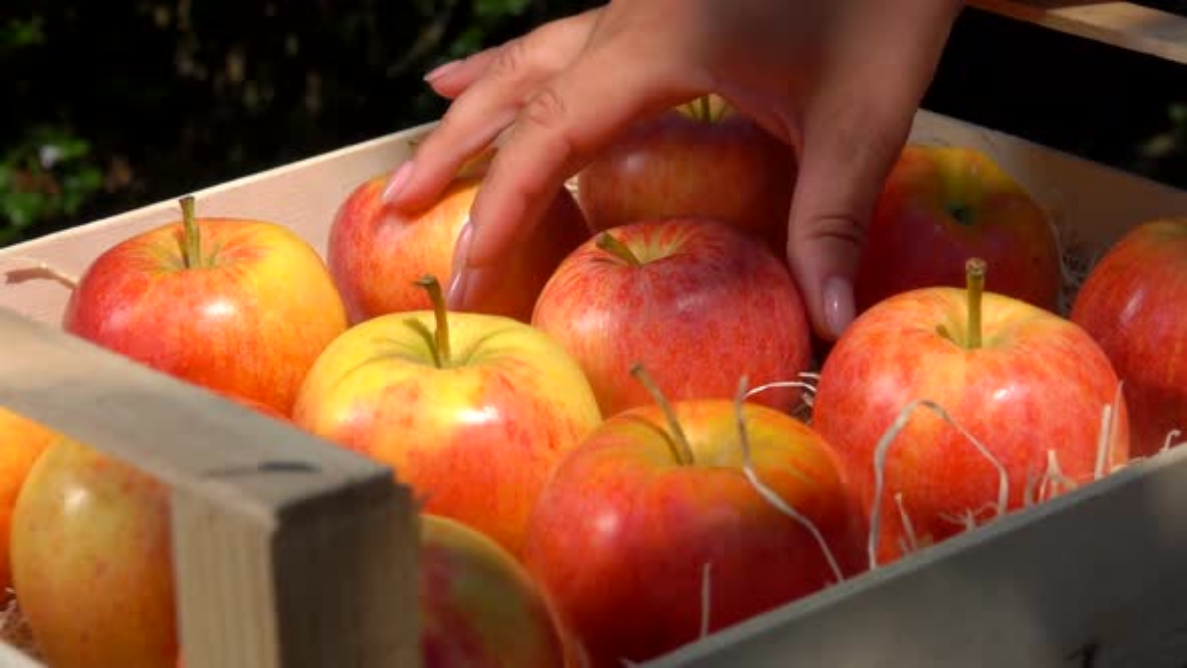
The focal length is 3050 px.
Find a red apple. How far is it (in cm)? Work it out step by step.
Location: (982, 399)
Edge pixels: (813, 423), (1119, 395)
Apparent span = sqrt((1119 - 813)^2 + (423 - 395)^2) = 307 px
Physical span: about 7.5 cm
Depth = focal length * physical span / apparent span = 3050 * 7.5 / 307 = 74.5 cm
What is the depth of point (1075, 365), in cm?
74.7
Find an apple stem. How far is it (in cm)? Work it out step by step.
Location: (668, 415)
Edge pixels: (636, 363), (691, 463)
Apparent span = sqrt((691 - 636)^2 + (463 - 363)^2) = 114 px
Physical span: about 2.7 cm
Depth = focal length * physical span / apparent span = 3050 * 2.7 / 114 = 72.2 cm
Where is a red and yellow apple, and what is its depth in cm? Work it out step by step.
Location: (451, 409)
Edge pixels: (314, 365), (572, 445)
Apparent span = sqrt((572 - 314)^2 + (445 - 365)^2) = 270 px
Physical span: about 6.5 cm
Depth = focal length * physical span / apparent span = 3050 * 6.5 / 270 = 73.4 cm
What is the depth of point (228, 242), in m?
0.835
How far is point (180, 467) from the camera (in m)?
0.554
